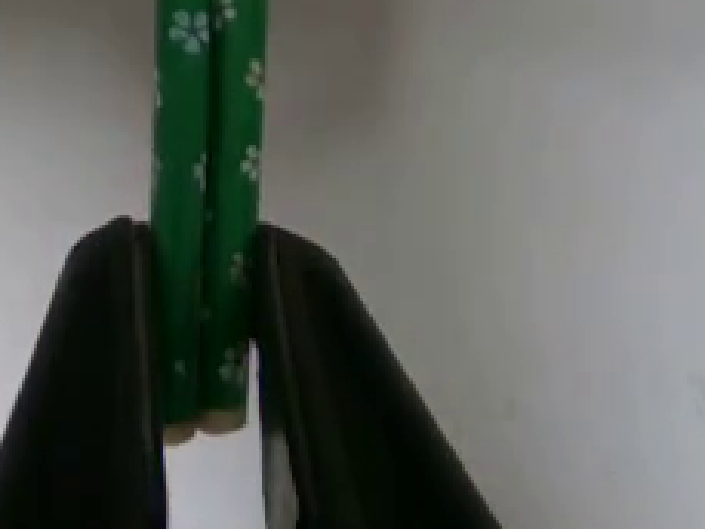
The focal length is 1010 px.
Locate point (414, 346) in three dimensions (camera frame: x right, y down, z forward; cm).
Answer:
(1.1, 1.6, 20.7)

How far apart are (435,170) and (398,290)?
2.4 centimetres

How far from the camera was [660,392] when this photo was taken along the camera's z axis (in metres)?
0.222

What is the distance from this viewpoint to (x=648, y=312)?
0.215 meters

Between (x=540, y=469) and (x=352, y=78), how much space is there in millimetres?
93

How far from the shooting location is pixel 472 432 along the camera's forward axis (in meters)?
0.216

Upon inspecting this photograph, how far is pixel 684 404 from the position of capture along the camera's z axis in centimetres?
22.3

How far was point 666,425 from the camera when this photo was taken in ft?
0.737

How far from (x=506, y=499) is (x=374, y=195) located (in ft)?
0.243

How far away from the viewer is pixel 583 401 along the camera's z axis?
220 millimetres

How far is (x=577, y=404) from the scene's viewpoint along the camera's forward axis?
0.220 m

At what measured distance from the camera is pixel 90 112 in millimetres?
181

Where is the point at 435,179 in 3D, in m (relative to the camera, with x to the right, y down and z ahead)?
(0.014, -0.016, 0.197)

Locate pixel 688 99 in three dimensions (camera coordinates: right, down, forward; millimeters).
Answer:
(59, -30, 201)

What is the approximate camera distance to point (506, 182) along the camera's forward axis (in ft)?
0.659
